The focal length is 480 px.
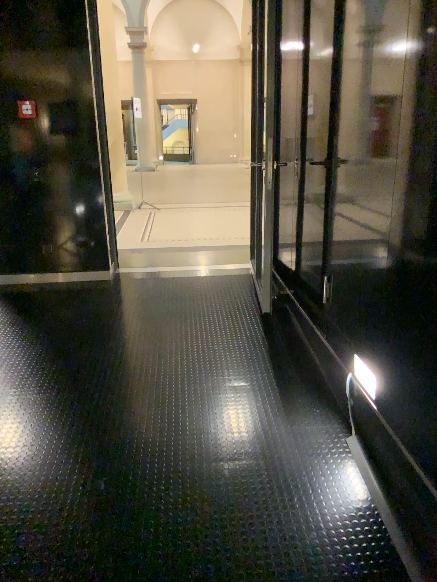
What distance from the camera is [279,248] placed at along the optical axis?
13.4 feet

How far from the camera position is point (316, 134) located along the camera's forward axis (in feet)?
11.7

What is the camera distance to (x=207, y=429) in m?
2.36

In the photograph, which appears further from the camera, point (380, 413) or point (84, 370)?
point (84, 370)

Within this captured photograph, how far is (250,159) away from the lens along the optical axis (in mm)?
3809

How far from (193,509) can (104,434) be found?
2.16 ft

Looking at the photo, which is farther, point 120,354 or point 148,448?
point 120,354

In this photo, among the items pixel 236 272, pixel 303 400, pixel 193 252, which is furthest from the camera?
pixel 193 252

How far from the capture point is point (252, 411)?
249 cm

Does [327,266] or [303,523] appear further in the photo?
[327,266]

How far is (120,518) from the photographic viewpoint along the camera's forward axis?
1.85 m

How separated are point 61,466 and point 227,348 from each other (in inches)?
51.4

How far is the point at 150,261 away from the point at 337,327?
2.67m

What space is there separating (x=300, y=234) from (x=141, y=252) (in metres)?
1.83

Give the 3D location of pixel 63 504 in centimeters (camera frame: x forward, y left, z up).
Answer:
(193, 61, -88)

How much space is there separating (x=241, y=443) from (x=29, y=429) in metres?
1.05

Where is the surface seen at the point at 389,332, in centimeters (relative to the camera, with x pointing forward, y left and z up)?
(201, -71, -20)

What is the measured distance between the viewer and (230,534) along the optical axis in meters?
1.78

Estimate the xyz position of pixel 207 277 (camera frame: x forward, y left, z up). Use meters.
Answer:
(4.48, 0.10, 0.07)

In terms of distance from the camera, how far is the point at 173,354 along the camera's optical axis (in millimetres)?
3055

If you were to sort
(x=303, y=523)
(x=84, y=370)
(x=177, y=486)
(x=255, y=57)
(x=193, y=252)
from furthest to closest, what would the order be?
(x=193, y=252)
(x=255, y=57)
(x=84, y=370)
(x=177, y=486)
(x=303, y=523)

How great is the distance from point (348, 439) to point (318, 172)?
82.6 inches

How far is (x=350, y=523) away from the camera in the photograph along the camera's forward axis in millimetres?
1827
